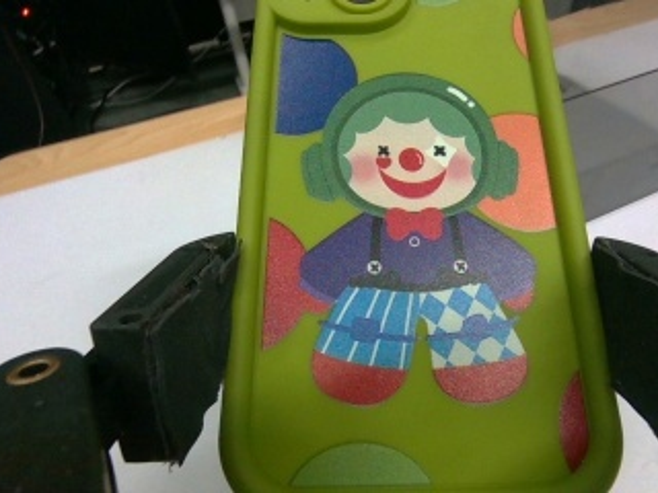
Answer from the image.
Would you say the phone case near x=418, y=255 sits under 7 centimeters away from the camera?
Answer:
no
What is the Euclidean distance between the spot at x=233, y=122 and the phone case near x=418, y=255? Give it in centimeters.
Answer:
36 centimeters
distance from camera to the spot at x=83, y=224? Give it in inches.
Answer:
13 inches
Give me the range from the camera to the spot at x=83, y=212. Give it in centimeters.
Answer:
33 centimeters
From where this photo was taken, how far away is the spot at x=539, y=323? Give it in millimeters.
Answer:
82 millimeters
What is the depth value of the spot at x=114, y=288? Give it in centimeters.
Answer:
27 centimeters
